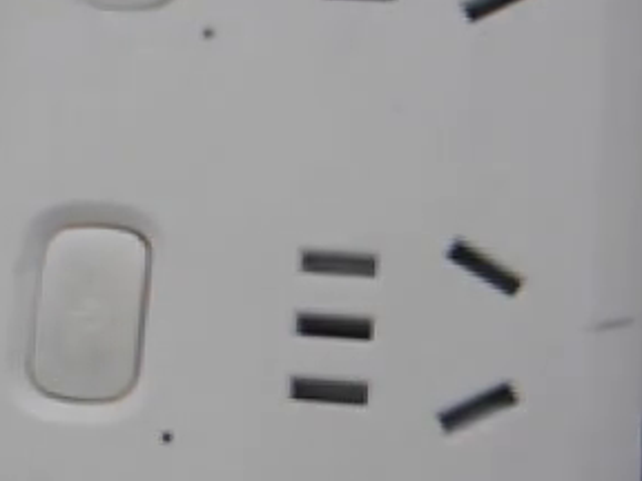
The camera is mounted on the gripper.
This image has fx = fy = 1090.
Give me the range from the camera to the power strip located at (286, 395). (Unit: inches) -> approx. 4.1 inches
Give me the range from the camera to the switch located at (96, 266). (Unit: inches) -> approx. 4.3 inches
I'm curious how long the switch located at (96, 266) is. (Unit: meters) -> approx. 0.017 meters
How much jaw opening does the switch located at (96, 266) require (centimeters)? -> approx. 1.1 centimeters
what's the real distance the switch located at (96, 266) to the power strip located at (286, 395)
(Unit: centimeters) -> approx. 2.3 centimeters
